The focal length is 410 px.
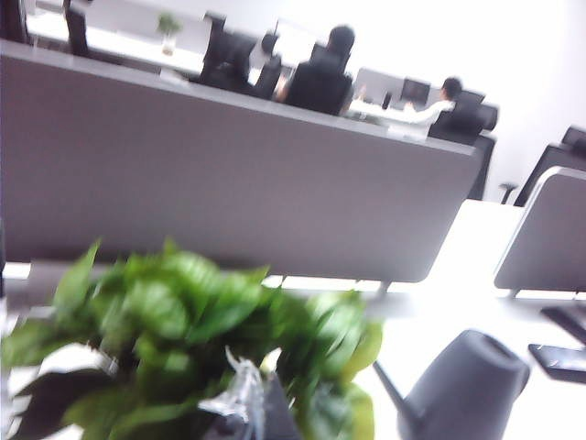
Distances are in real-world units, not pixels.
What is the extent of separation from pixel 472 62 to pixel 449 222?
155.54 inches

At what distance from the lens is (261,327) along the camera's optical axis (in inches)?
12.36

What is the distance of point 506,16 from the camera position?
403.2 centimetres

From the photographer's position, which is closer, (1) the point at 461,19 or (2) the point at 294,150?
(2) the point at 294,150

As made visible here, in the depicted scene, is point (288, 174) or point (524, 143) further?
point (524, 143)

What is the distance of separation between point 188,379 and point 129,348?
64 millimetres

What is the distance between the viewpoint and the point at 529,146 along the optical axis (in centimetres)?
434.5

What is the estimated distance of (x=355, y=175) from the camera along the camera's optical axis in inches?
30.18

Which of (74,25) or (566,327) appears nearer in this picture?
(566,327)

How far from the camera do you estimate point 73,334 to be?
328 mm

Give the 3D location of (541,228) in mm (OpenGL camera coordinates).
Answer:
(567, -18, -985)

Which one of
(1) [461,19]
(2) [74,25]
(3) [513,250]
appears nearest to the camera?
(3) [513,250]

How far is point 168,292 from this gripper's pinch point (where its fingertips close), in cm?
25.6

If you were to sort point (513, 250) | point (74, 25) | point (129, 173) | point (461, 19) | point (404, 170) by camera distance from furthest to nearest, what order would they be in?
point (461, 19)
point (74, 25)
point (513, 250)
point (404, 170)
point (129, 173)

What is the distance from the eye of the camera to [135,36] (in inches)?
134.55

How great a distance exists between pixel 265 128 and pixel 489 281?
71.3cm

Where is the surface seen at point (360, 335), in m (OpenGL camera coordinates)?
(0.052, -0.100, -0.362)

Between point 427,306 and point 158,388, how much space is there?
75.7 centimetres

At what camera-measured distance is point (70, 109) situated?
58.4 cm

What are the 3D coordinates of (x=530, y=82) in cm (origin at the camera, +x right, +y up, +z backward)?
(229.7, 138.1, -417.7)

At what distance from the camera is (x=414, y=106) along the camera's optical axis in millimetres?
4410

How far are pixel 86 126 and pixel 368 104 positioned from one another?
13.034 feet

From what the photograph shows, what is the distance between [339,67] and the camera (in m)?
3.154

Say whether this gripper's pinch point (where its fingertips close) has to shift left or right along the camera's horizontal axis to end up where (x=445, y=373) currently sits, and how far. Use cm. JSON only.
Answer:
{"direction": "right", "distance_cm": 20.1}

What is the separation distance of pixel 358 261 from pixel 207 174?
0.369m

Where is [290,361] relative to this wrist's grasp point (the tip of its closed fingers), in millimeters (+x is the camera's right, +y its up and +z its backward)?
(1, -78, -248)

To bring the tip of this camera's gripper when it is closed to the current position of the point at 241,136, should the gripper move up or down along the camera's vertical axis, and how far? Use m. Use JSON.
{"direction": "up", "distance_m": 0.175}
